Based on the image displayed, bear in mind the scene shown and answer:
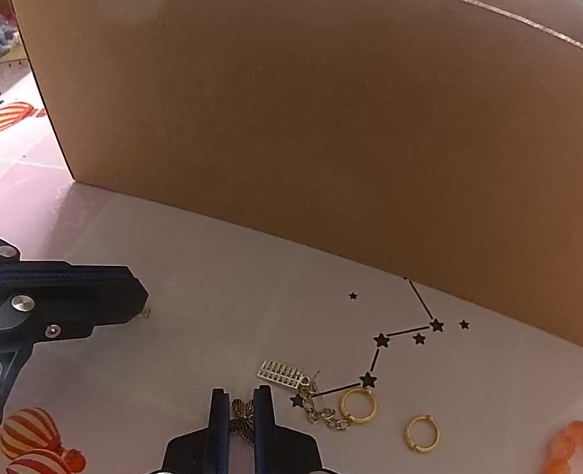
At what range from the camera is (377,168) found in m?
0.128

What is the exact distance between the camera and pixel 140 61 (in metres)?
0.128

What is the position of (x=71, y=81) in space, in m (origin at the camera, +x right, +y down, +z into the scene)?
(-0.088, -0.069, 0.144)

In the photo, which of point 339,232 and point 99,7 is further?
point 339,232

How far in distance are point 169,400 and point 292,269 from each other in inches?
2.71

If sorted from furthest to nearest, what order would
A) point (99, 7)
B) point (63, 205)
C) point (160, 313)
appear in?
point (63, 205) → point (160, 313) → point (99, 7)

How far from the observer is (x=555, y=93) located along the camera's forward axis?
85mm

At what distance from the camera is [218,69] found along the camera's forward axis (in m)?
0.121

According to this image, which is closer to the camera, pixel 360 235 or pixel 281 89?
pixel 281 89

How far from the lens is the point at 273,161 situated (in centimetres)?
14.2

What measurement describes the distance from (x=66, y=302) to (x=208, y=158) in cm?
7.5

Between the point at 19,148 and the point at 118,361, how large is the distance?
18.7 centimetres

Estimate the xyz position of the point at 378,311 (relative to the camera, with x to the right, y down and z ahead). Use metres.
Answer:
(0.033, 0.027, 0.149)

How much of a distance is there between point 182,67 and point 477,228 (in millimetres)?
110

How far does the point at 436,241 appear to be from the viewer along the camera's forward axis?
140 millimetres

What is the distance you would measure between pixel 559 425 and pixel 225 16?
17.8 centimetres

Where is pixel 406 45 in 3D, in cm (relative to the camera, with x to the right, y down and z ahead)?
(3.0, -5.0, 9.5)

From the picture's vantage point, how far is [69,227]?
0.175 m

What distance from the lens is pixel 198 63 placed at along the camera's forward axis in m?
0.122

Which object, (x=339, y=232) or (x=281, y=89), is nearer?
(x=281, y=89)

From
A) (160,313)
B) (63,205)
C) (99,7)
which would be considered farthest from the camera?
(63,205)

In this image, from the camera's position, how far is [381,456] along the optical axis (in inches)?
4.44

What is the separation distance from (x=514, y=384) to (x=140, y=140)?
0.175m
